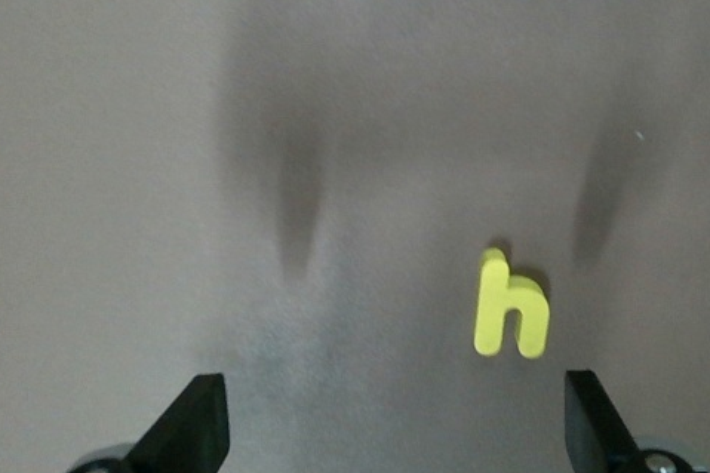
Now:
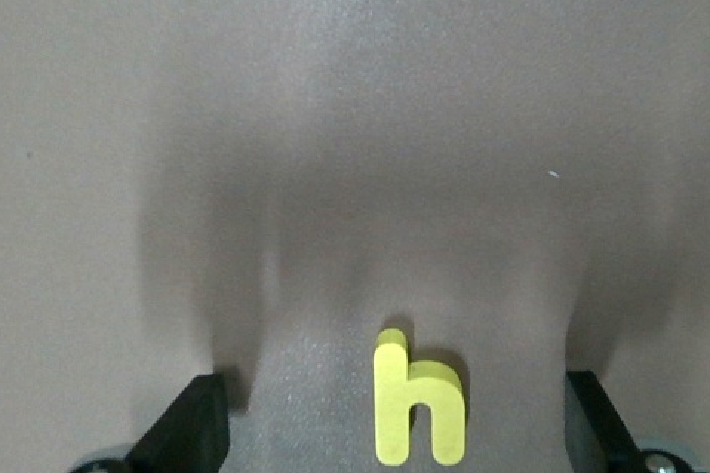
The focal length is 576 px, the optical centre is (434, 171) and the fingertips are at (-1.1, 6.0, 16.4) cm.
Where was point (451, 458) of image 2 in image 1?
[532, 353]
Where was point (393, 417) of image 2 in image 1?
[491, 317]
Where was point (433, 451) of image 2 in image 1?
[519, 346]
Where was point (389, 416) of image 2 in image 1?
[488, 316]
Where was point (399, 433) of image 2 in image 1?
[494, 330]
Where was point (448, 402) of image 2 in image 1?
[537, 310]
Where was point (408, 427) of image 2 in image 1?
[502, 326]
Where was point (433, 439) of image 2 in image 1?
[521, 337]
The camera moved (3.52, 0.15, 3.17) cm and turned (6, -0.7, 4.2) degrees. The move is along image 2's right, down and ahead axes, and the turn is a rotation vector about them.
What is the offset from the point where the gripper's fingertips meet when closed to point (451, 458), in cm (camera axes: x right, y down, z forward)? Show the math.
Same point in image 1: (532, 353)
Lens distortion: small
Corrected for the turn = (532, 353) rotated by (-6, 0.7, -4.2) degrees = (559, 414)
Parallax in x = 559 - 451 = 108 px
Pixels from centre = 559 - 434 = 125 px
Depth = (focal length * move right - pixels from centre * move ahead) / parallax = (576 * 3.52 - 125 * 3.17) / 108 = (2027.52 - 396.25) / 108 = 1631.27 / 108 = 15.1 cm
Right of the camera = (x - centre x) * depth / focal length = (451 - 434) * 15.1 / 576 = 0.4 cm
Down from the camera = (y - centre y) * depth / focal length = (458 - 171) * 15.1 / 576 = 7.5 cm
From the fingertips = (right, down, depth) - fingertips = (0.4, 7.5, 15.1) - (-1.1, 6.0, 16.4) = (1.5, 1.5, -1.3) cm
Would the fingertips close on that exact spot? maybe
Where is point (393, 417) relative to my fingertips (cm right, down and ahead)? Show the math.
Same point in image 1: (491, 317)
Lens distortion: small
Corrected for the turn = (491, 317) rotated by (-6, 0.7, -4.2) degrees = (513, 378)
Parallax in x = 513 - 393 = 120 px
Pixels from centre = 513 - 434 = 79 px
Depth = (focal length * move right - pixels from centre * move ahead) / parallax = (576 * 3.52 - 79 * 3.17) / 120 = (2027.52 - 250.43) / 120 = 1777.09 / 120 = 14.8 cm
Right of the camera = (x - centre x) * depth / focal length = (393 - 434) * 14.8 / 576 = -1.1 cm
Down from the camera = (y - centre y) * depth / focal length = (417 - 171) * 14.8 / 576 = 6.3 cm
From the fingertips = (right, down, depth) - fingertips = (-1.1, 6.3, 14.8) - (-1.1, 6.0, 16.4) = (0.0, 0.3, -1.6) cm
Would the fingertips close on that exact spot? yes
